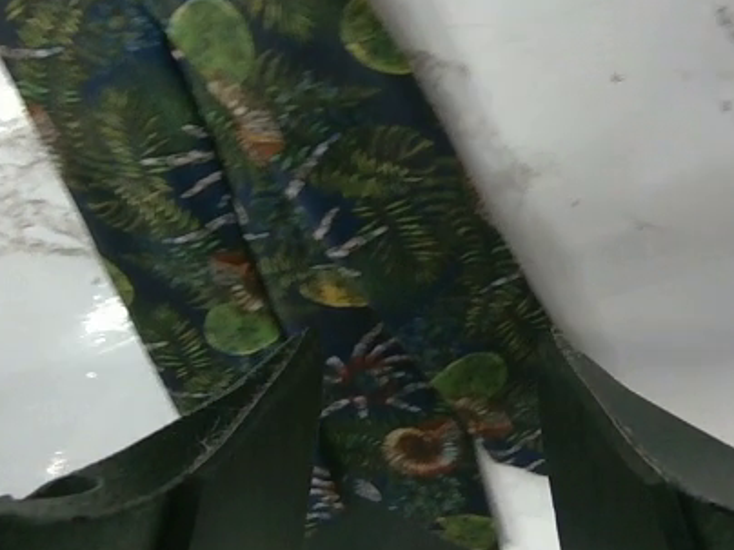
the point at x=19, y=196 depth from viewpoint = 0.166 metres
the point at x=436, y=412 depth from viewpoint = 0.176 metres
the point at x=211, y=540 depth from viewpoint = 0.073 metres
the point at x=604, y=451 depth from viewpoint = 0.086 metres
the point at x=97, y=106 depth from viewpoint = 0.143 metres
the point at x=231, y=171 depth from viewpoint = 0.149 metres
